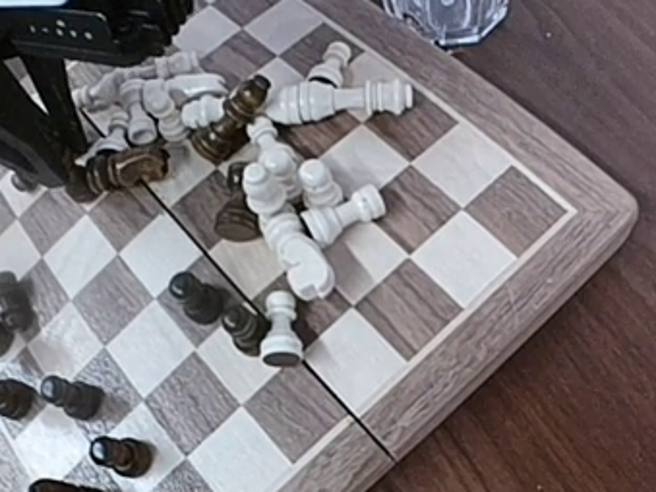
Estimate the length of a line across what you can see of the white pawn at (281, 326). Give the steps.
Real size ~ 2.9 cm
Edge pixels: (281, 291), (281, 367)
Apparent size = 367 - 291 = 76 px
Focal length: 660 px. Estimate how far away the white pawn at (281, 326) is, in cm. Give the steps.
Distance = focal length * real size / apparent size = 660 * 2.9 / 76 = 25.2 cm
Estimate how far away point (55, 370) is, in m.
0.262
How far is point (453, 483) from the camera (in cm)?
25.3
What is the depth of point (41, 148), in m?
0.235
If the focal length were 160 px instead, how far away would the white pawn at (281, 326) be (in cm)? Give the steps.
Distance = focal length * real size / apparent size = 160 * 2.9 / 76 = 6.1 cm
